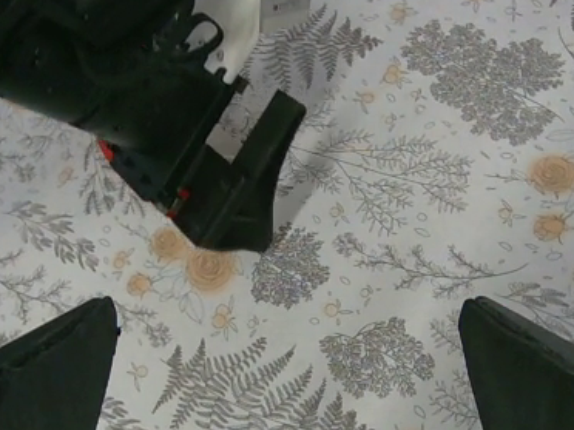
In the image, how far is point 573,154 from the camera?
0.414 metres

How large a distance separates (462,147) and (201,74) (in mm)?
198

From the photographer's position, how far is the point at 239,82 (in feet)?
1.134

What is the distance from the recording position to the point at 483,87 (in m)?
0.449

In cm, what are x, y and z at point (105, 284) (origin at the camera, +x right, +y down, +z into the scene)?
(-13.9, 5.4, 46.4)

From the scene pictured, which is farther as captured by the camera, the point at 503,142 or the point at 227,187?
the point at 503,142

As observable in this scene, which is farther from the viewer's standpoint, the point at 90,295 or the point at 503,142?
the point at 90,295

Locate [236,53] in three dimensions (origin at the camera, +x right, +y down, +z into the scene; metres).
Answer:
(-0.028, -0.091, 0.341)

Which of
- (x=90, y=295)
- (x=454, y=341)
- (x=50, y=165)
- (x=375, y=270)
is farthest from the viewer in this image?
(x=50, y=165)

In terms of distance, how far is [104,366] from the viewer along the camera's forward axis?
139 millimetres

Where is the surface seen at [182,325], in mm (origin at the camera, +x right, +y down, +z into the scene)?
(-75, 81, 436)

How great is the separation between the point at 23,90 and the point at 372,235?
245 millimetres

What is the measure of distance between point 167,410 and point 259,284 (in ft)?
0.357

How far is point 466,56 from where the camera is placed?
0.462 m

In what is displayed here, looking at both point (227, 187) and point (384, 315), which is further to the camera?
point (384, 315)

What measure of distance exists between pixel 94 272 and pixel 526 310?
31.6 cm

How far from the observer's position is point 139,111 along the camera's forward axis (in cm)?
32.6

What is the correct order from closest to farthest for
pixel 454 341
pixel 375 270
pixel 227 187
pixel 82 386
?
pixel 82 386 < pixel 227 187 < pixel 454 341 < pixel 375 270

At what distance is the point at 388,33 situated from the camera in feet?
1.598

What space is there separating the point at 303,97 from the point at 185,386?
0.238 m

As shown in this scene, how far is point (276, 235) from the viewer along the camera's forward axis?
0.445 m

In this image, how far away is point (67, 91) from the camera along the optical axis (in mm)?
291

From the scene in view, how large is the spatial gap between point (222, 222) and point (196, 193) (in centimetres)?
2.5
